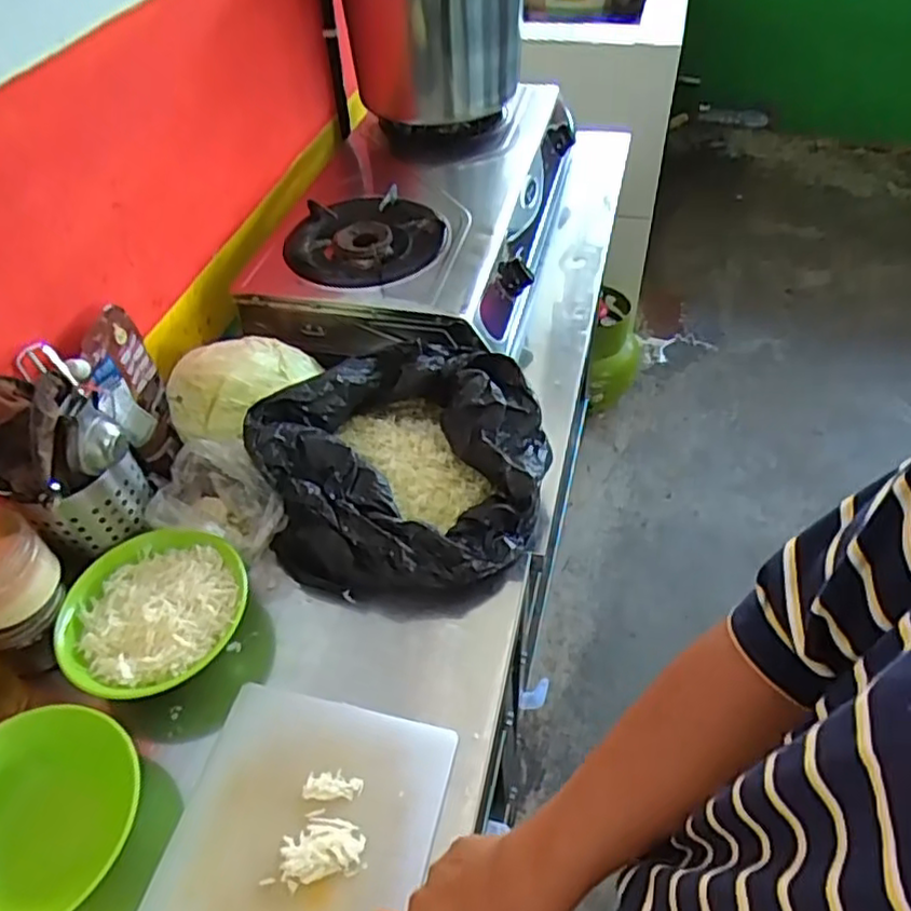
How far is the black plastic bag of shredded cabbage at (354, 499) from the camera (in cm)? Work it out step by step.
Opposite edges: (245, 447), (551, 449)
True size ≈ 33.0 cm
Size in pixels = √((551 − 245)² + (449 − 447)²) = 306 px
Focal length ≈ 710 px
Distance from the camera = focal length × true size ÷ size in pixels = 710 × 33.0 ÷ 306 = 76.6 cm
